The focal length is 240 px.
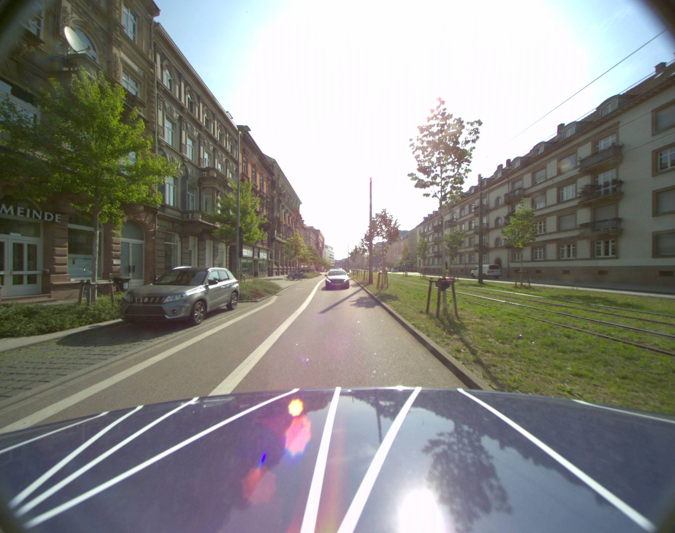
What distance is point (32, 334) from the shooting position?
17.2 ft

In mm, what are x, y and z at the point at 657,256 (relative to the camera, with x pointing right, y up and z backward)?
(24300, 945, -18062)

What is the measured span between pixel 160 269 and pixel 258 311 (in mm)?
9766

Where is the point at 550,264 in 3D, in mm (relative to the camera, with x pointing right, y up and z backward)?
(24567, 568, -27565)

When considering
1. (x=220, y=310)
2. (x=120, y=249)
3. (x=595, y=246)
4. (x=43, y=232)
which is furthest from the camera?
(x=595, y=246)

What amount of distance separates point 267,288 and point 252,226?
181 inches

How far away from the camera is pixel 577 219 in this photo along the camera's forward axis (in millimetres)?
24335

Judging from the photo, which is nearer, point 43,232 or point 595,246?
point 43,232

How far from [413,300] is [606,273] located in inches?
932

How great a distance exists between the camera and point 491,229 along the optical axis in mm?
38383

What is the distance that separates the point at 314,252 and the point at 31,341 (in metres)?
50.8

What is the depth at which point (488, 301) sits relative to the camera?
452 inches

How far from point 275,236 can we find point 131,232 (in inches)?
1013

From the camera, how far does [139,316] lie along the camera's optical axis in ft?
18.8

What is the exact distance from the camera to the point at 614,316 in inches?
317

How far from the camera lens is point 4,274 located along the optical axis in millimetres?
8383

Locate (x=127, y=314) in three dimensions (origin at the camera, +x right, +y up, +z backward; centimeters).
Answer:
(-517, -110, -580)

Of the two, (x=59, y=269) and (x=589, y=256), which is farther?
(x=589, y=256)

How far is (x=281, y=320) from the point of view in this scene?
25.6 ft

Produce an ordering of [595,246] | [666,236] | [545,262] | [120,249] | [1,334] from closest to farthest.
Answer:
1. [1,334]
2. [120,249]
3. [666,236]
4. [595,246]
5. [545,262]

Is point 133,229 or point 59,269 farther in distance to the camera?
point 133,229

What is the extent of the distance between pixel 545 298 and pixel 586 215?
18965 millimetres

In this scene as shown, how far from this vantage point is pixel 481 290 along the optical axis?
17029 mm
